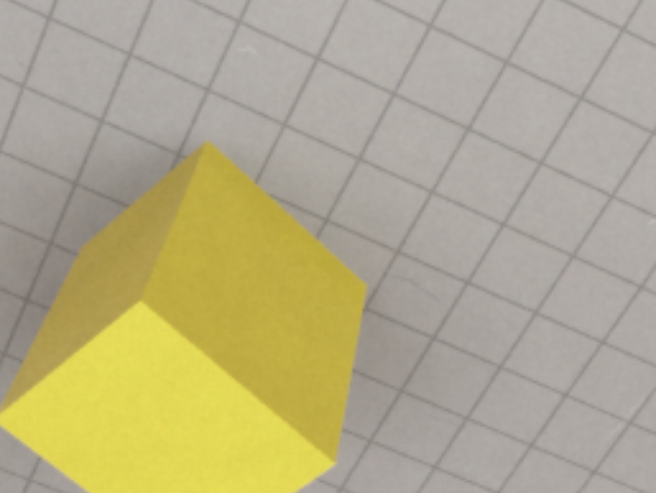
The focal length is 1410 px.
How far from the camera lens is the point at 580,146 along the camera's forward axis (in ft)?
1.16

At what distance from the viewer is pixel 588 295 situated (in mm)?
377

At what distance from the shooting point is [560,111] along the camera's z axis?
1.146 feet

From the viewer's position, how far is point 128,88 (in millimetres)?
361

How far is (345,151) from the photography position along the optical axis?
0.36 meters

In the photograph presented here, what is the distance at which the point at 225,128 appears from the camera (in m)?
0.36

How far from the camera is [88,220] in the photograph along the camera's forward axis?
0.38 m

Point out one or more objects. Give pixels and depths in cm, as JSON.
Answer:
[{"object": "block", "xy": [192, 358], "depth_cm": 31.2}]
